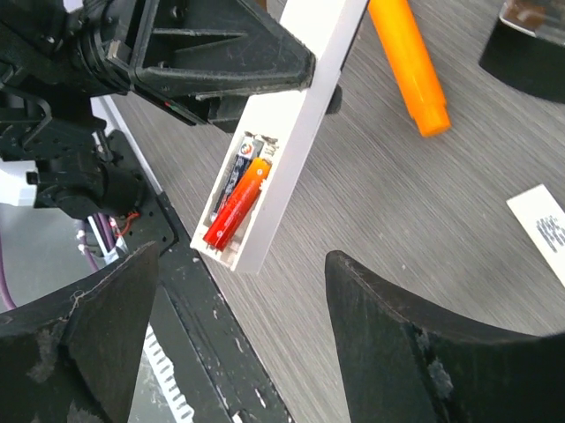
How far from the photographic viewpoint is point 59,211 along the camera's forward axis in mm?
549

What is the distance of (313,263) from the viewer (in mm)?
388

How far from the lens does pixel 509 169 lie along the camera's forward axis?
336mm

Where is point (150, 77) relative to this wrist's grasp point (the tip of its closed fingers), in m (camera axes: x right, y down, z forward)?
(-0.045, -0.080, 0.024)

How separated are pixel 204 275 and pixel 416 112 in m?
0.28

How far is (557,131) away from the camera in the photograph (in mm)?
327

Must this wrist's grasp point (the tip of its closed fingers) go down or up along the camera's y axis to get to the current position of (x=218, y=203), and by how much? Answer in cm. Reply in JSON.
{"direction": "up", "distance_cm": 2.1}

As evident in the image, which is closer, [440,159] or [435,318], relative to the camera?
[435,318]

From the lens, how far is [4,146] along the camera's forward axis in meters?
0.27

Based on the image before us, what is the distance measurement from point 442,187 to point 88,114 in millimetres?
305

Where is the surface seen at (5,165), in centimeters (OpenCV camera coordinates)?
(-25.5, -4.3, 32.8)

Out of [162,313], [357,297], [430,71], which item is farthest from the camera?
[162,313]

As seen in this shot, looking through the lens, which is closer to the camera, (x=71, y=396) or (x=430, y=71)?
(x=71, y=396)

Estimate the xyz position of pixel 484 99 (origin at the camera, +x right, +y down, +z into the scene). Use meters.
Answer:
(0.176, -0.099, 0.351)

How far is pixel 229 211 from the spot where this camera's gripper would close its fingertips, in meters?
0.02

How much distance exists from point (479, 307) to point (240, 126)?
265 mm

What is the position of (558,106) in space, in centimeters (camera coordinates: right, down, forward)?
(22.3, -8.6, 33.0)

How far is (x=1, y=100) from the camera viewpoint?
0.26m

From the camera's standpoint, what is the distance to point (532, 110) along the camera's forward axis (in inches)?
13.24

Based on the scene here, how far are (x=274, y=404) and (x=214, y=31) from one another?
0.34 m

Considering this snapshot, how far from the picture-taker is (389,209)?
0.37 metres

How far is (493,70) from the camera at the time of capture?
0.34 meters

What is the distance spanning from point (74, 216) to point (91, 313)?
1.225 feet

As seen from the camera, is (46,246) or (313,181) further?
(46,246)

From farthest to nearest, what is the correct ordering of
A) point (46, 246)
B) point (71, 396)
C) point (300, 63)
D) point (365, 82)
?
point (46, 246)
point (365, 82)
point (300, 63)
point (71, 396)

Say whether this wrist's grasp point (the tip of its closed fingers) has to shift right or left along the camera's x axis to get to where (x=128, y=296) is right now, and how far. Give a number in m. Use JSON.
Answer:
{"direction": "left", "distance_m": 0.029}

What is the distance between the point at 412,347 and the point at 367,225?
0.31 meters
